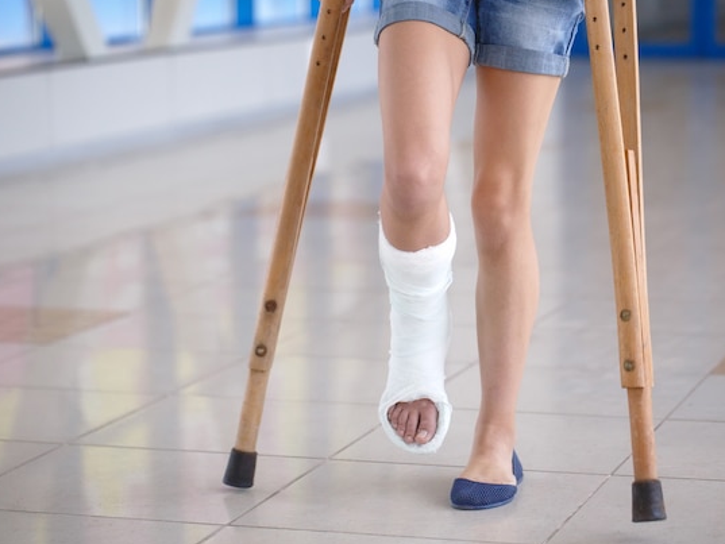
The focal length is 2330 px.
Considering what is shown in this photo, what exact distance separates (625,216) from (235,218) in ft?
24.2

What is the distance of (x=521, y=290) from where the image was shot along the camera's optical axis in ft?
16.7

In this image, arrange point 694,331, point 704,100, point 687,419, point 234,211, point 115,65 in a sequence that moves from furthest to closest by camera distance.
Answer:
point 704,100 → point 115,65 → point 234,211 → point 694,331 → point 687,419

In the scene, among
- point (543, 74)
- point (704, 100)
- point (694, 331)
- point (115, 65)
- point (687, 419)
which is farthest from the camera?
point (704, 100)

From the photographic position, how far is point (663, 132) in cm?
1752

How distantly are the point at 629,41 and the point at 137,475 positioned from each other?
1497mm

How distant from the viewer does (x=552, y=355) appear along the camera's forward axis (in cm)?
719

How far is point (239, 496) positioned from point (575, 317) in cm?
316

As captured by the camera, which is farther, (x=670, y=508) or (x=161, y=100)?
(x=161, y=100)

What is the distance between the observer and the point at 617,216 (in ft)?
15.2

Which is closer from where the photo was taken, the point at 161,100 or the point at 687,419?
the point at 687,419

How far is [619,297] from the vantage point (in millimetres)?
4659

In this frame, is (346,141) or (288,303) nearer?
(288,303)

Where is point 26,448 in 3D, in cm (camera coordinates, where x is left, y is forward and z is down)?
(83, 575, 44)

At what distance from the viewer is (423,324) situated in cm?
477

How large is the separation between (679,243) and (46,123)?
6790 mm

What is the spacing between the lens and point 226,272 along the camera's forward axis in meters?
9.61

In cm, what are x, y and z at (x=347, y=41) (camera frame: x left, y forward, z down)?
(15, 2374, -235)

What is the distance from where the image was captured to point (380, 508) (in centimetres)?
493

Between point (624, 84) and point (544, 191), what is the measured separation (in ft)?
26.7

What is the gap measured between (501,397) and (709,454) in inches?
25.7

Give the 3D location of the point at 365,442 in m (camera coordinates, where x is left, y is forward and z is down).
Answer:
(-0.01, 5.76, 0.42)

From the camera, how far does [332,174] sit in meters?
14.7
